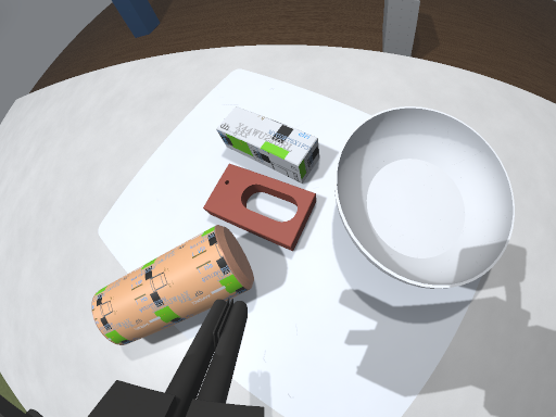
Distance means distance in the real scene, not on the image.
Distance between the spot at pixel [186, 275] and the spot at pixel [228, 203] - 0.077 m
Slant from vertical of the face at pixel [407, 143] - 49 deg
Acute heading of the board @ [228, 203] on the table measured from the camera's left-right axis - 26 deg
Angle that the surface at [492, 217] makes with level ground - 55 deg
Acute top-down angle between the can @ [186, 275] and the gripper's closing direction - 28 deg
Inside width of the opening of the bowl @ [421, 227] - 0.140 m
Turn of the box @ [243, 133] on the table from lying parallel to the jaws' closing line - 32 deg
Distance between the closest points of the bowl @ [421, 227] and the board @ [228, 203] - 0.022 m
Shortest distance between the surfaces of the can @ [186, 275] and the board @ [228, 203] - 0.010 m
